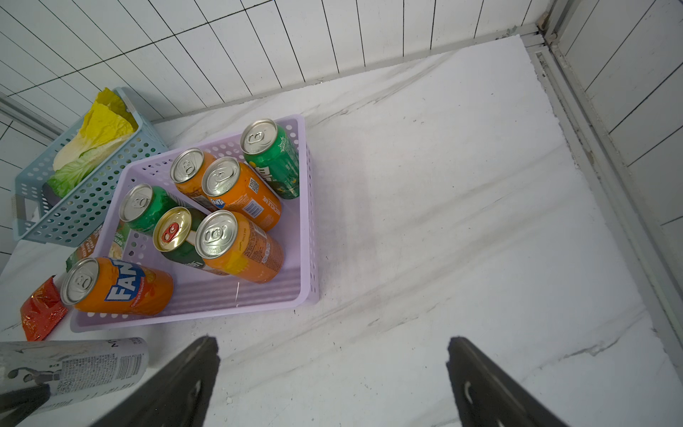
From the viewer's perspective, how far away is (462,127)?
1.224 feet

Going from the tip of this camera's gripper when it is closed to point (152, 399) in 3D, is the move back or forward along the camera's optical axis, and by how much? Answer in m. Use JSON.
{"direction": "back", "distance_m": 0.032}

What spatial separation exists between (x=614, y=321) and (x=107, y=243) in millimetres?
653

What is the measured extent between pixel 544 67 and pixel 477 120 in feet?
0.513

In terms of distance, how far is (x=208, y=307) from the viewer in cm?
36.5

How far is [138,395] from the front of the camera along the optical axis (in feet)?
0.213

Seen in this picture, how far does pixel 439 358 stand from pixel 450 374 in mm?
208

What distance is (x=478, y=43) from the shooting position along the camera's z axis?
45.1cm

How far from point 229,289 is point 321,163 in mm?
239

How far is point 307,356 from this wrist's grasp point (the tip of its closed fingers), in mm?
241

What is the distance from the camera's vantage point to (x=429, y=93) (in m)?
0.416

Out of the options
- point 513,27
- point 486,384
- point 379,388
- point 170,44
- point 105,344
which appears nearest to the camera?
point 486,384

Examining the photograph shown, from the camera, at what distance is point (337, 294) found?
1.059 ft

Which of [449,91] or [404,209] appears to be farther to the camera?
[449,91]

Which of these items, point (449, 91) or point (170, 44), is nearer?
point (449, 91)

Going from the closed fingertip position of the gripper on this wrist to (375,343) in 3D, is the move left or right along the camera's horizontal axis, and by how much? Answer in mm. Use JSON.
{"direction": "right", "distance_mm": 51}

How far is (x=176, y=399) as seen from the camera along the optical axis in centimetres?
7.2

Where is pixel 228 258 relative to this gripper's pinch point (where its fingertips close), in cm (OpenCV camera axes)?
(-11.5, -0.5, 16.9)

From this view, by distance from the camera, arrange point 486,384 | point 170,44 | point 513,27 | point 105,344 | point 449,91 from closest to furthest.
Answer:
point 486,384 < point 105,344 < point 449,91 < point 513,27 < point 170,44

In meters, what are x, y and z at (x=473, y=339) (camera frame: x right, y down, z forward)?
(0.157, 0.131, 0.267)

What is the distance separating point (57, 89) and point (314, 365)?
0.838 metres

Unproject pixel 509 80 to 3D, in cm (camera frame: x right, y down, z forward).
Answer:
(28.6, -20.1, 38.6)

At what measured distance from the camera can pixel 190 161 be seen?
0.332 meters

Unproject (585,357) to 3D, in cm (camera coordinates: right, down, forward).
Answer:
(25.2, 13.4, 23.8)

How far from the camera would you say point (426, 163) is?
0.365 m

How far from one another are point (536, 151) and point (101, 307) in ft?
1.982

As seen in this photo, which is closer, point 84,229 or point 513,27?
point 513,27
